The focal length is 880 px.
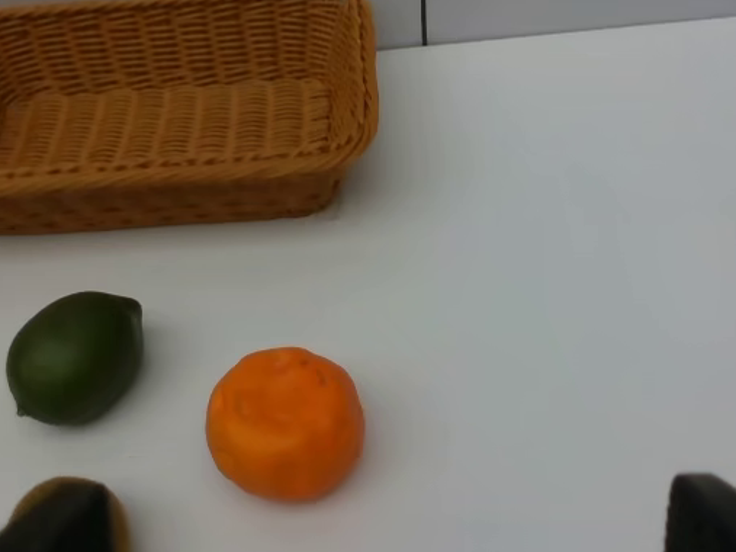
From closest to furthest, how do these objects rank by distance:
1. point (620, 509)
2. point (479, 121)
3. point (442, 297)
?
point (620, 509), point (442, 297), point (479, 121)

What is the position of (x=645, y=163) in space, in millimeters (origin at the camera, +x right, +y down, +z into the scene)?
(181, -73, 582)

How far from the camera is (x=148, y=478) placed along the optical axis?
1.427 feet

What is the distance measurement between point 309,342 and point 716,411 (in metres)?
0.21

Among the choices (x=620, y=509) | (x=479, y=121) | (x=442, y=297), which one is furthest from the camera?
(x=479, y=121)

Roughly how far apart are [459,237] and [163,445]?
0.22 meters

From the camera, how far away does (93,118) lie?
2.173 ft

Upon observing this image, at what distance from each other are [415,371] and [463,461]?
6.0cm

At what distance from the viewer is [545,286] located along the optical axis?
20.04 inches

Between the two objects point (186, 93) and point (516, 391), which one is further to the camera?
point (186, 93)

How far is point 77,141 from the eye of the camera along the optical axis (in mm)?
644

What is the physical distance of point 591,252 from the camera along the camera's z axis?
1.728 feet

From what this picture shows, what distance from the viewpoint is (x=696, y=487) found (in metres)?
0.11

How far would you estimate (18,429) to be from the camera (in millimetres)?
460

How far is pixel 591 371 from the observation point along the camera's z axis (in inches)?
18.29

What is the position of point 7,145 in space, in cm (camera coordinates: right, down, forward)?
(-25.9, -9.3, 64.3)

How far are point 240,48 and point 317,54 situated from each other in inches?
2.26

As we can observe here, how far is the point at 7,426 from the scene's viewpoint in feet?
1.51

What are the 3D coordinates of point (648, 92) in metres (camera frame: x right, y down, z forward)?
(0.199, -0.130, 0.636)

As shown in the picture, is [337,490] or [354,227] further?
[354,227]

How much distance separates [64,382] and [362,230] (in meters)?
0.21

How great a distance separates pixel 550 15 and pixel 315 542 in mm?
460
